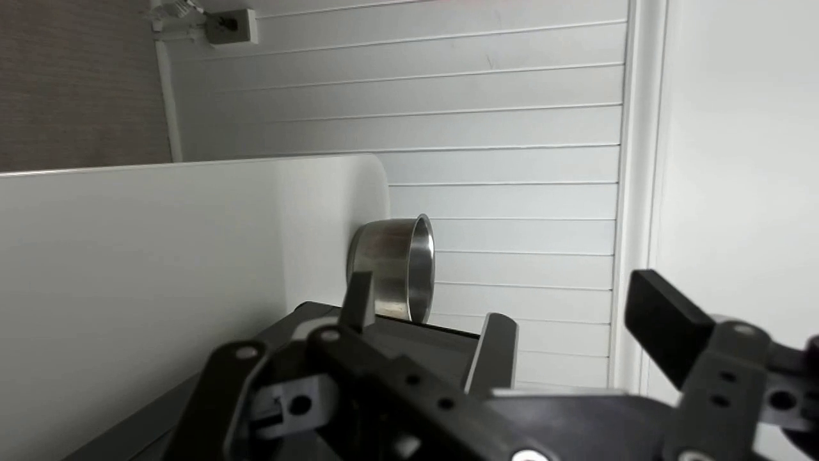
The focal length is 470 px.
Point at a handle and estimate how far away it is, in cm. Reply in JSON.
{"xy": [492, 355], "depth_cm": 28.8}
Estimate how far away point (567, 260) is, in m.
1.096
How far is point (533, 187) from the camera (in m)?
1.078
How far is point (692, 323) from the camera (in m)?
0.125
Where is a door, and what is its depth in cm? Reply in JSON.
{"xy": [422, 349], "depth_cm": 35.7}
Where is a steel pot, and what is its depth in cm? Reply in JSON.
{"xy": [387, 268], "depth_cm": 55.0}
